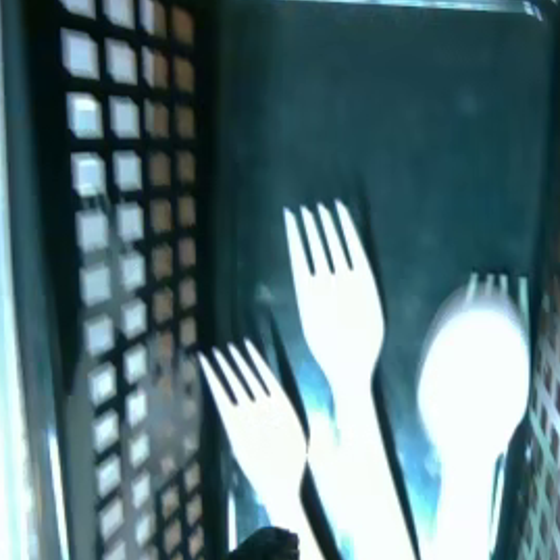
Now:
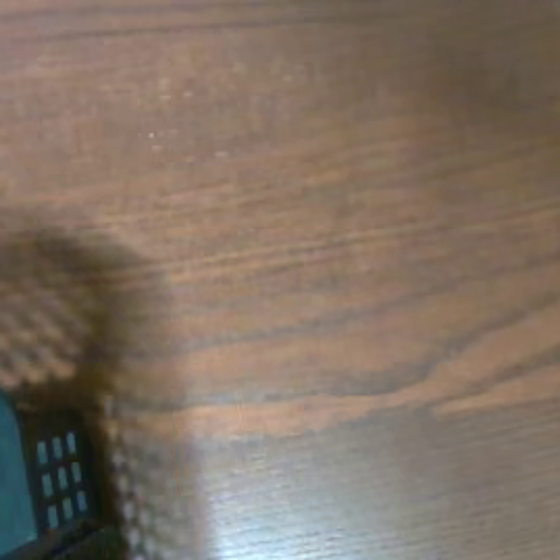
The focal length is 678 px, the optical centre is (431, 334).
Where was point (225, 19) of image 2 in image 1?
out of view
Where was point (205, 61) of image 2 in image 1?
out of view
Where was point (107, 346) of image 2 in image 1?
out of view
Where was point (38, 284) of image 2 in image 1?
out of view
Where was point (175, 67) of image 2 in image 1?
out of view
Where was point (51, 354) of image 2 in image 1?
out of view
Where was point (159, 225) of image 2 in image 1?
out of view
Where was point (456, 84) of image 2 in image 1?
out of view
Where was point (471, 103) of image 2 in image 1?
out of view
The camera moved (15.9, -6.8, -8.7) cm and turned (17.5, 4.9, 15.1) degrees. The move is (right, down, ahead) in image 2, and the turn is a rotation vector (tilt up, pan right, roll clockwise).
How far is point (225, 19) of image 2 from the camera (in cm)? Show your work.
Match in image 1: out of view, so can't triangulate
Depth by eye ≈ 31.7 cm
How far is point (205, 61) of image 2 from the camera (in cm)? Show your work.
Match in image 1: out of view, so can't triangulate
Depth by eye ≈ 31.5 cm
